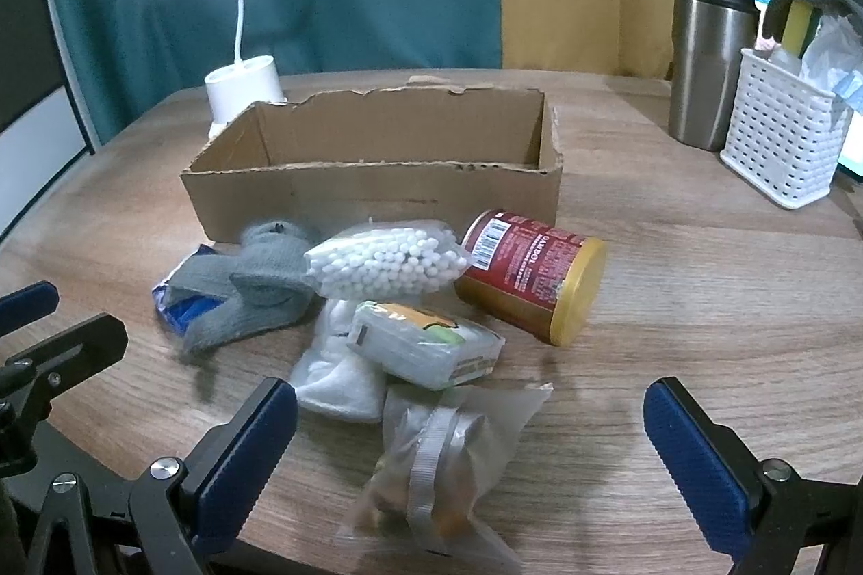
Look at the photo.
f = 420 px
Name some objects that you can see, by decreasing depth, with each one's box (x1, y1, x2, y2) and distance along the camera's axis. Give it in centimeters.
cardboard box: [181, 84, 562, 242], 32.4 cm
white plastic basket: [720, 49, 851, 209], 26.4 cm
blue packet: [151, 245, 223, 336], 21.6 cm
gray cloth glove: [166, 221, 318, 353], 19.2 cm
clear plastic bag: [305, 220, 468, 301], 19.0 cm
red canister: [455, 211, 606, 346], 18.9 cm
clear plastic bag: [289, 299, 387, 422], 17.4 cm
clear plastic bag: [348, 301, 504, 390], 15.4 cm
clear plastic bag: [336, 384, 552, 570], 13.4 cm

